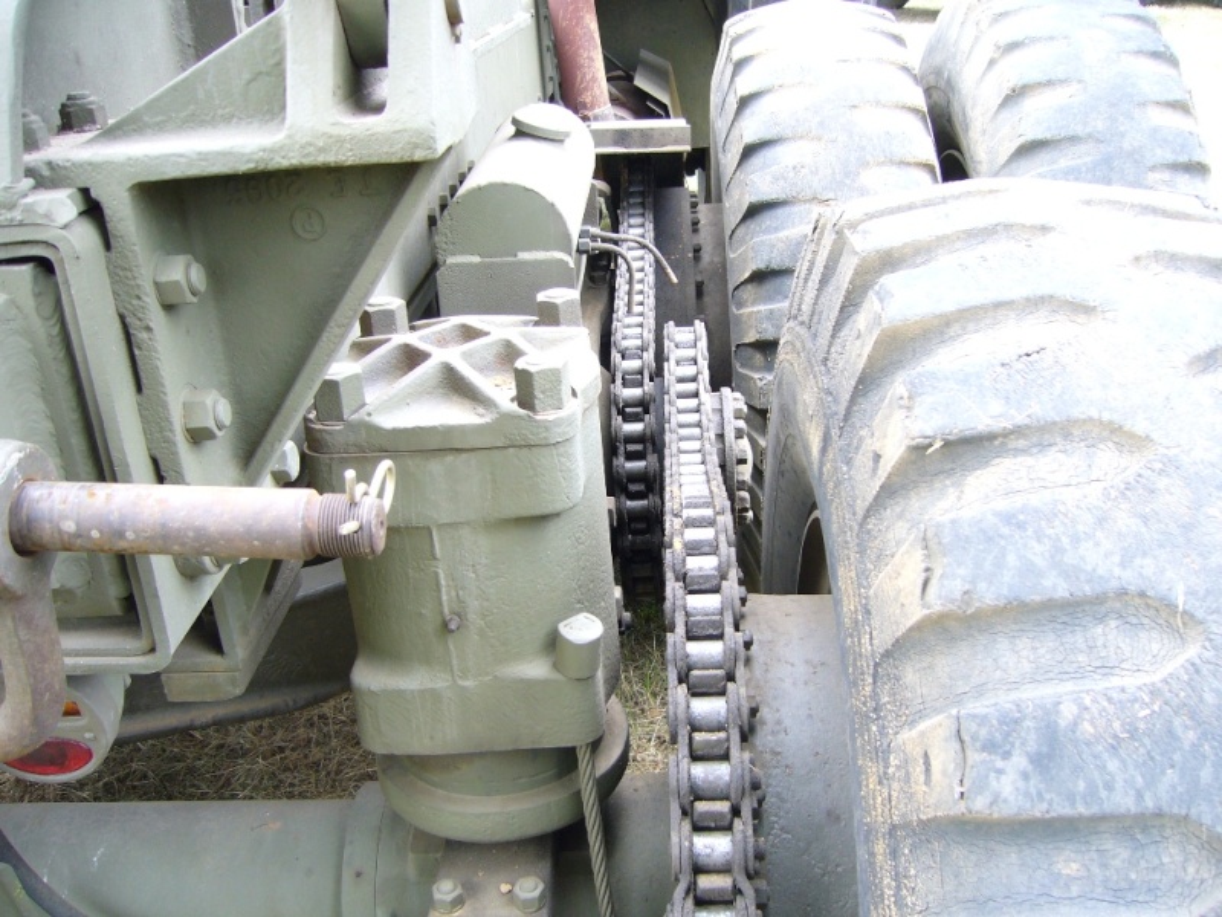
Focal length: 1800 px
Before the grasp: does the rusty metal rod near <196, 521> fit within a 6.4 cm grip aperture? (yes/no) -> Yes
Before the grasp: does the green painted gearbox near <475, 532> fit within a 9 cm grip aperture? (yes/no) -> No
Can you see whether the green painted gearbox near <475, 532> or the rusty metal rod near <196, 521> is farther from the camera? Reply in plain English. -> The green painted gearbox is the farther one.
How far apart are the rusty metal rod near <196, 521> and the green painted gearbox near <475, 532> in real space, point to point? Reply in plain English. -> My estimate is 31 cm.
